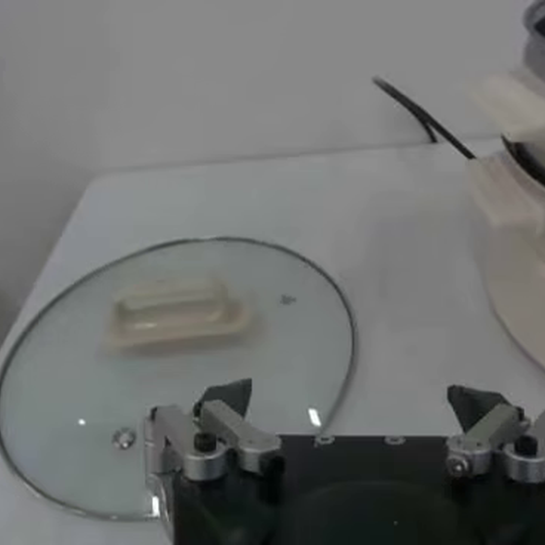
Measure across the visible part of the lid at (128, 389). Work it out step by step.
True span ≈ 28.6 cm
Edges: (2, 453), (337, 286)
Span in the image = √((337 - 2)² + (453 - 286)²) = 374 px
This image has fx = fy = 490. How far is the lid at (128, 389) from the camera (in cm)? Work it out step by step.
Distance from the camera = focal length · true span / span in the image = 490 · 28.6 / 374 = 37.5 cm
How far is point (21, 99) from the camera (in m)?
0.567
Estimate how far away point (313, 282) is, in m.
0.461
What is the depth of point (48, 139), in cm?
59.9
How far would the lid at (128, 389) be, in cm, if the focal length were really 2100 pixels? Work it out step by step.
Distance from the camera = focal length · true span / span in the image = 2100 · 28.6 / 374 = 160.6 cm
